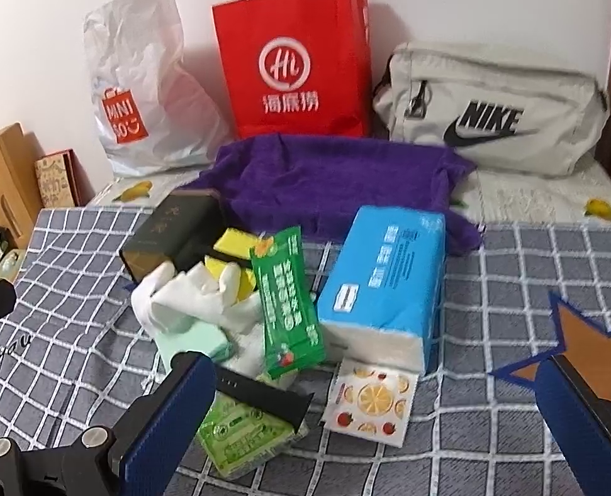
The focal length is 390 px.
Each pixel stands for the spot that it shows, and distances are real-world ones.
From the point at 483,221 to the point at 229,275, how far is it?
1.001 ft

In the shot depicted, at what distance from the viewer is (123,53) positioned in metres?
0.515

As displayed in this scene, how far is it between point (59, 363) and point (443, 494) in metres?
0.395

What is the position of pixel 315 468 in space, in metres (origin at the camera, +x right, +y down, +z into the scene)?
(0.001, 0.159, 0.249)

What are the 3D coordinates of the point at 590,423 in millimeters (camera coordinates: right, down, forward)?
(61, 40, 62)

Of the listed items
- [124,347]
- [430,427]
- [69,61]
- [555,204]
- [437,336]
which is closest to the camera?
[430,427]

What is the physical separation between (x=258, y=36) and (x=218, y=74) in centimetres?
19.6

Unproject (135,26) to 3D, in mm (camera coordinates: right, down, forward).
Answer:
(-280, -335, 491)

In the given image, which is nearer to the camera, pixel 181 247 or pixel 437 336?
pixel 437 336

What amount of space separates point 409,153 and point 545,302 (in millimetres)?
305

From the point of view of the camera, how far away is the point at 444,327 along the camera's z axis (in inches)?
12.57

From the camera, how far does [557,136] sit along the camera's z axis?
46.1 cm

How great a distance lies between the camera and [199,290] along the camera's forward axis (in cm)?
31.8

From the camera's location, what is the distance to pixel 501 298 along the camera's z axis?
0.333m

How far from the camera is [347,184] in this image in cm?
53.2

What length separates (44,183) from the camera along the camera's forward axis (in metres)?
0.918

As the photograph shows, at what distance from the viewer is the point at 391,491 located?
21.0 cm

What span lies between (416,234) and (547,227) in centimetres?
17.9

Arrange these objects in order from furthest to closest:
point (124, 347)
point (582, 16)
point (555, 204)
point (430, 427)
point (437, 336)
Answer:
point (582, 16) → point (555, 204) → point (124, 347) → point (437, 336) → point (430, 427)

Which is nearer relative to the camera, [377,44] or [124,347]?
[124,347]

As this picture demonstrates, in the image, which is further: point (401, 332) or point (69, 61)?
point (69, 61)

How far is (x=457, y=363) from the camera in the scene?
0.289 metres

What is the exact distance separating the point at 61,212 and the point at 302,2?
1.709 ft
